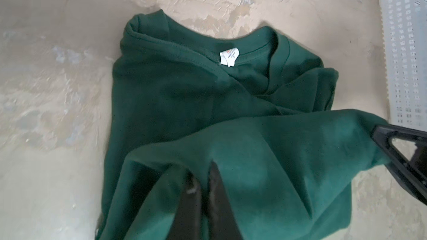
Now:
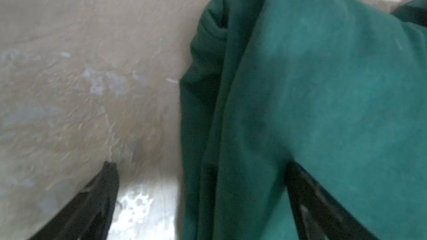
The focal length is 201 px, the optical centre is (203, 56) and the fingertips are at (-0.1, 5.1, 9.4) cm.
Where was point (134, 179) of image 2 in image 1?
[80, 113]
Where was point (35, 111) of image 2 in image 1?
[20, 67]
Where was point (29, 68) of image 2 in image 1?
[19, 42]
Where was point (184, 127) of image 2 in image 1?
[114, 87]
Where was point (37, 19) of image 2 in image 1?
[28, 15]
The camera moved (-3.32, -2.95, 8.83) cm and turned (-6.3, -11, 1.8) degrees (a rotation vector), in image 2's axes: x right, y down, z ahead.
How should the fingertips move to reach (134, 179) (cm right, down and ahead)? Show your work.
In image 1: (80, 113)
Lens distortion: small
Corrected for the turn = (80, 113) rotated by (6.3, 11, -1.8) degrees = (131, 89)
Parallax in y = 89 − 179 = -90 px
Pixels from centre = 89 − 56 = 33 px
Depth = (focal length × move down − pixels from centre × move ahead) ÷ parallax = (201 × (-2.95) − 33 × 8.83) ÷ (-90) = (-592.95 − 291.39) ÷ (-90) = -884.34 ÷ (-90) = 9.8 cm
Right of the camera ≈ -3.4 cm
Down from the camera ≈ 5.6 cm
From the fingertips = (right, down, depth) − fingertips = (-3.4, 5.6, 9.8) − (-0.1, 5.1, 9.4) = (-3.3, 0.5, 0.4) cm
Between the fingers? maybe
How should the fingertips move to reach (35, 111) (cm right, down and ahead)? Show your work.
In image 1: (20, 67)
Lens distortion: small
Corrected for the turn = (20, 67) rotated by (6.3, 11, -1.8) degrees = (81, 49)
Parallax in y = 49 − 111 = -62 px
Pixels from centre = 49 − 56 = -7 px
Depth = (focal length × move down − pixels from centre × move ahead) ÷ parallax = (201 × (-2.95) − (-7) × 8.83) ÷ (-62) = (-592.95 − (-61.81)) ÷ (-62) = -531.14 ÷ (-62) = 8.6 cm
Right of the camera ≈ -7.2 cm
Down from the camera ≈ 2.2 cm
From the fingertips = (right, down, depth) − fingertips = (-7.2, 2.2, 8.6) − (-0.1, 5.1, 9.4) = (-7.1, -2.9, -0.8) cm
Between the fingers? no
